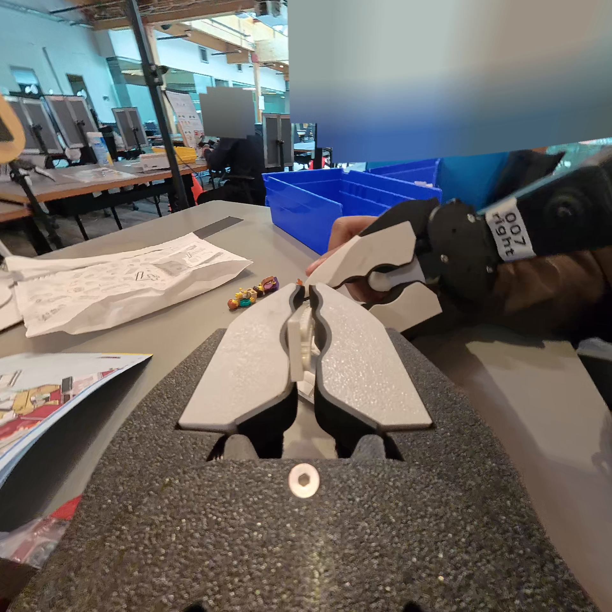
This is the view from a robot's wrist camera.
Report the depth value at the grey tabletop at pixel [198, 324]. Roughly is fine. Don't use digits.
two hundred ninety-five millimetres

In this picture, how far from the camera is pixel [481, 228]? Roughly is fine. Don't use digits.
one hundred eighty-nine millimetres

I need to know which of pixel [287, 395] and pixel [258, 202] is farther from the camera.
pixel [258, 202]

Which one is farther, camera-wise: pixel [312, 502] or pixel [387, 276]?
pixel [387, 276]

